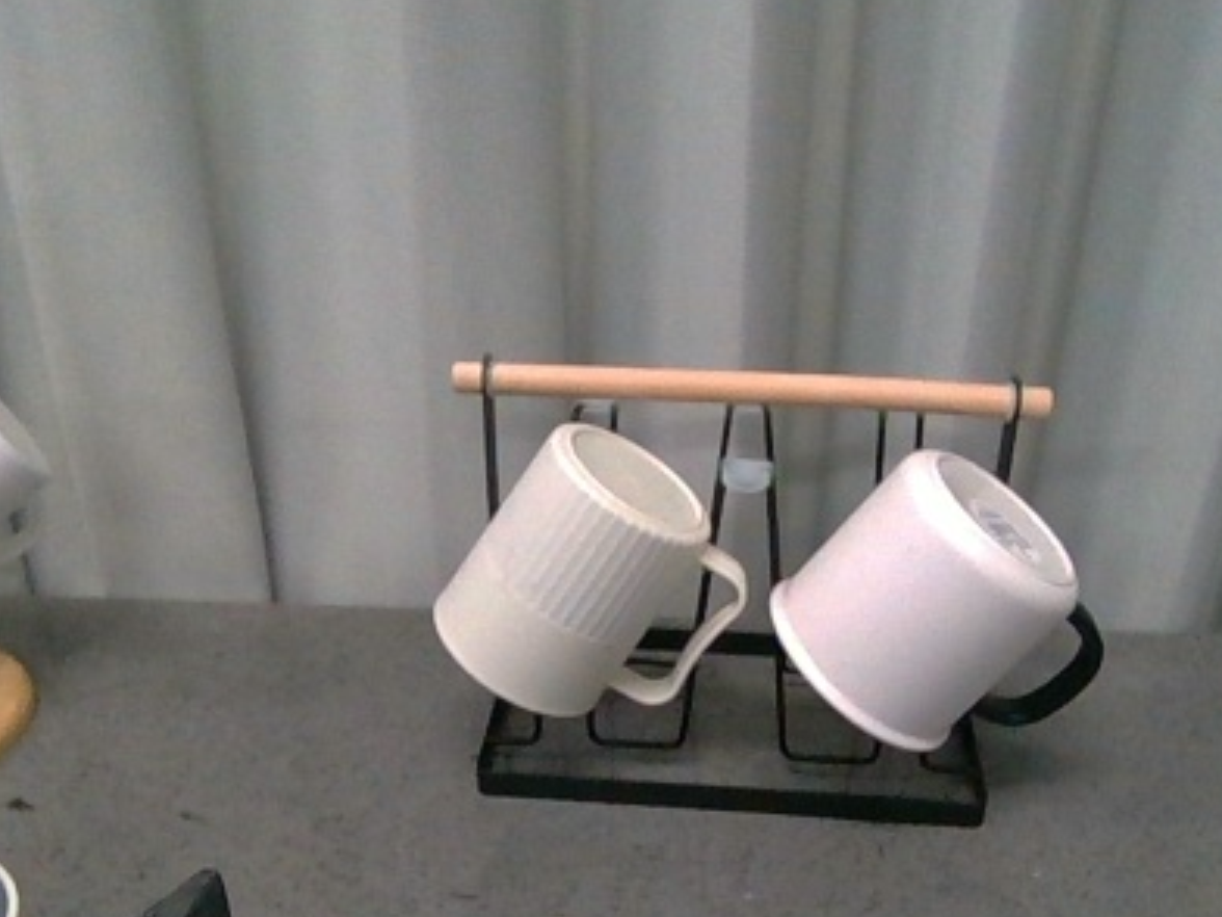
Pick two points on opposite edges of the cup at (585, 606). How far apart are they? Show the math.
Real size ≈ 11.3 cm
Edges: (517, 705), (676, 478)
Apparent size = √((676 − 517)² + (705 − 478)²) = 277 px
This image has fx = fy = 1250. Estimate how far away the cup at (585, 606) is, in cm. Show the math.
Distance from the camera = focal length × real size ÷ apparent size = 1250 × 11.3 ÷ 277 = 51.0 cm
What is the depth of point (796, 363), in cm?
64.6
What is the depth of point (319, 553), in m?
0.696
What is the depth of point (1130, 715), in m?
0.610
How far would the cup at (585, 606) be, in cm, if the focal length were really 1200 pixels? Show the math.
Distance from the camera = focal length × real size ÷ apparent size = 1200 × 11.3 ÷ 277 = 49.0 cm
